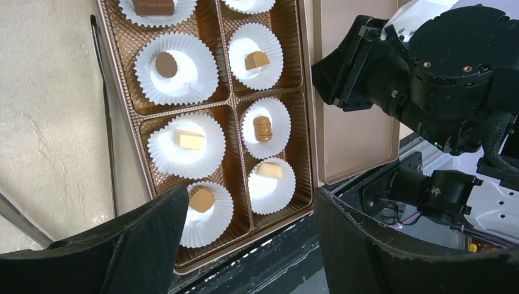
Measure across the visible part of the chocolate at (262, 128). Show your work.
Physical span ≈ 3.2 cm
Opposite edges: (260, 116), (265, 141)
Span in the image = √((265 - 260)² + (141 - 116)²) = 25 px
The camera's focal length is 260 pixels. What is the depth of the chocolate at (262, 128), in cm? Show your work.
Distance from the camera = focal length × physical span / span in the image = 260 × 3.2 / 25 = 33.3 cm
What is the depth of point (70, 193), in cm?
25.1
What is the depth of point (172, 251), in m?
0.120
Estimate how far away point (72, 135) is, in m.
0.244
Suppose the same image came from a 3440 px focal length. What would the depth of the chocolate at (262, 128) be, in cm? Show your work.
Distance from the camera = focal length × physical span / span in the image = 3440 × 3.2 / 25 = 440.3 cm
